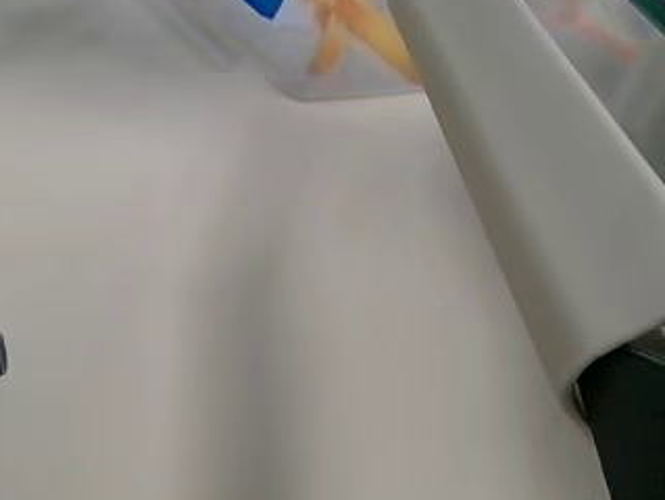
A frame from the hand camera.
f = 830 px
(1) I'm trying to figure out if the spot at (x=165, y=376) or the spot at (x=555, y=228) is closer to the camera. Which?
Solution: It looks like the spot at (x=555, y=228) is nearer.
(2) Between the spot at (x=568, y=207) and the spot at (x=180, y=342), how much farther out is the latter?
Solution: By about 0.121 meters.
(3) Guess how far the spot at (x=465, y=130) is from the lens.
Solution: Around 0.133 meters.
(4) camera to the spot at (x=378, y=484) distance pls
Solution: Somewhere near 0.206 meters.
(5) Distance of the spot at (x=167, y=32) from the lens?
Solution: That's 0.393 meters.
